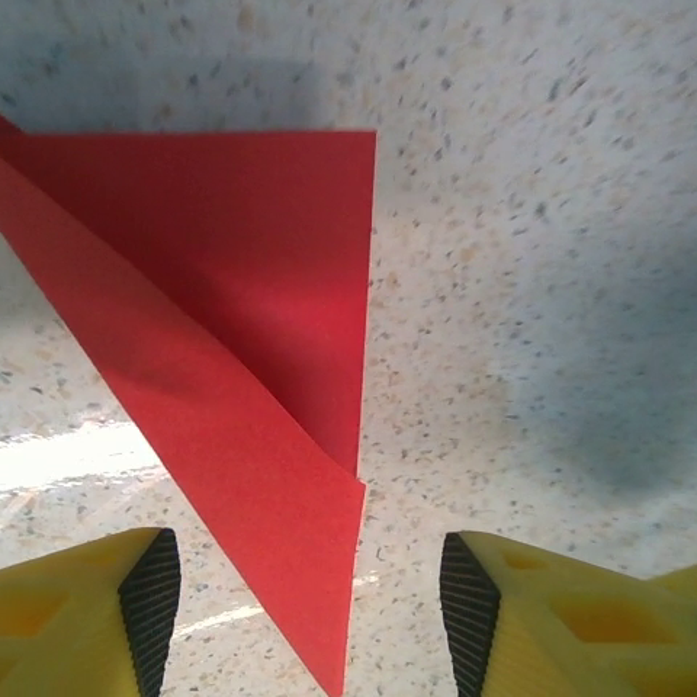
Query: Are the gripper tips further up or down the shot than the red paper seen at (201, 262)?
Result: down
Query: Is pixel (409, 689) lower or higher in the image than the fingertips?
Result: lower
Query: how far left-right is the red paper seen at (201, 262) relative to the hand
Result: left: 25 millimetres
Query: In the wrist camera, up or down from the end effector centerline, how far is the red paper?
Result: up: 31 millimetres
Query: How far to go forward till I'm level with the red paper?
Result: 57 millimetres
